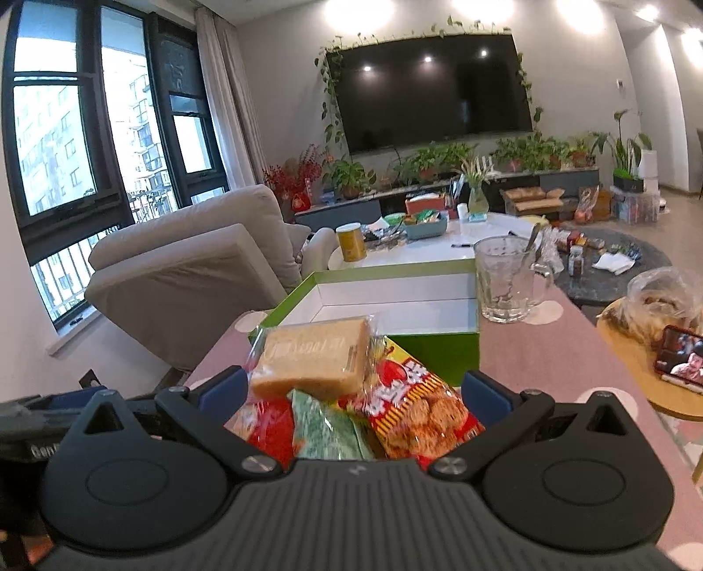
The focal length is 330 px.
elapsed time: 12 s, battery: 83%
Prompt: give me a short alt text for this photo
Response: a robot gripper facing packaged snacks on a pink-covered table in a living room full of plants.

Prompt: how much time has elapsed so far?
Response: 12 seconds have elapsed.

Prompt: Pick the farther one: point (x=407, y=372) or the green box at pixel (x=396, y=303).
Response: Between point (x=407, y=372) and the green box at pixel (x=396, y=303), the object deeper in the scene is the green box at pixel (x=396, y=303).

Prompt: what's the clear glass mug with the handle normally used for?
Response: holding drinks

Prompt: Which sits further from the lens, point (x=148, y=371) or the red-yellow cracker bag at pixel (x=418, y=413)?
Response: In terms of distance to the camera, between the red-yellow cracker bag at pixel (x=418, y=413) and point (x=148, y=371) the larger belongs to point (x=148, y=371).

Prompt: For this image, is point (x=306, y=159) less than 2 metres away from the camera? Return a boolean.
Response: false

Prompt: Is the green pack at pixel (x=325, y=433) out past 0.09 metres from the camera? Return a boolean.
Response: true

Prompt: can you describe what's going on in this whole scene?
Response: a gripper is in front of a table with a pink cover, where a few packaged snacks sit by an open box and a glass mug. behind it is a living room with a light-coloured recliner, cluttered tables and a big tv on the wall. there are lots of potted plants under the tv and tall windows on the left.

